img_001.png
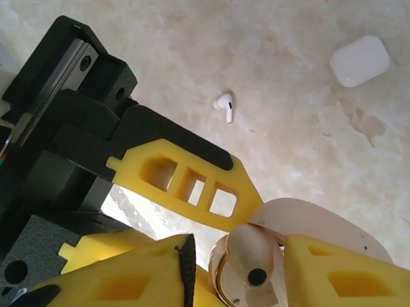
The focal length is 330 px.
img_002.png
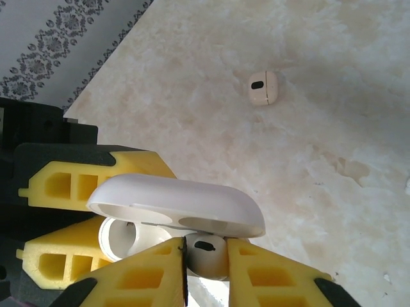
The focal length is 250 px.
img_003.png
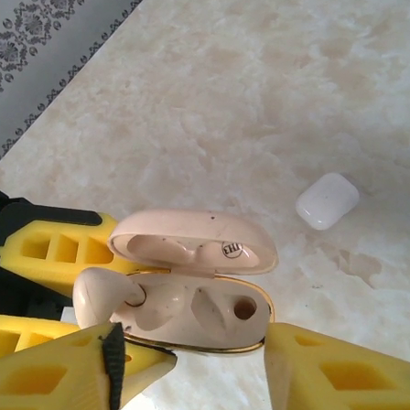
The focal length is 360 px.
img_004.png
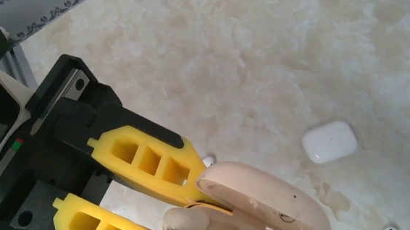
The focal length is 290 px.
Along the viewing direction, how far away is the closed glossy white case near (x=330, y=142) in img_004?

34.5 cm.

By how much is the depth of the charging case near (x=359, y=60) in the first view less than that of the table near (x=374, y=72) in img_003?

6.6 cm.

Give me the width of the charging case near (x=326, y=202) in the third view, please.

5.9 cm.

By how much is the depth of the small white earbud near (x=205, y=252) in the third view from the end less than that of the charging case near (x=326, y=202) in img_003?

27.3 cm.

